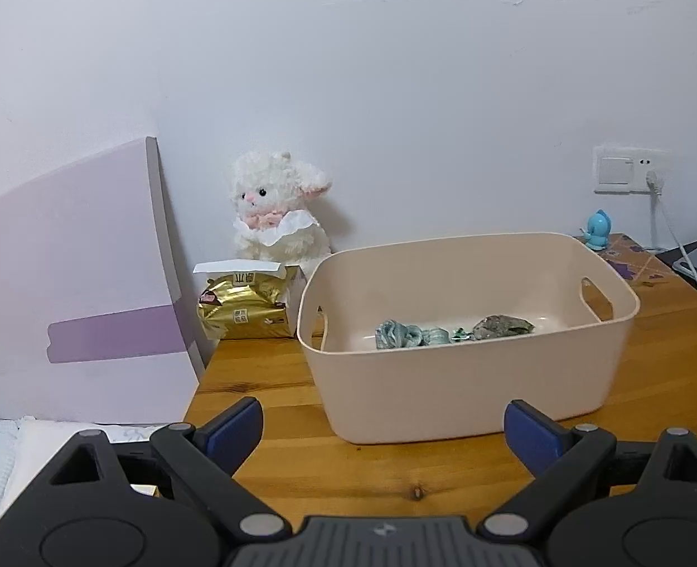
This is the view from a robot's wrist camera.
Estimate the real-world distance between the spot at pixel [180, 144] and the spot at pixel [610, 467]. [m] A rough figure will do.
That's roughly 0.77 m.
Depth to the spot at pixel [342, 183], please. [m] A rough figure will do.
The camera is 0.72 m from the spot at pixel [342, 183].
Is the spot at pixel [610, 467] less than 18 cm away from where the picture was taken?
Yes
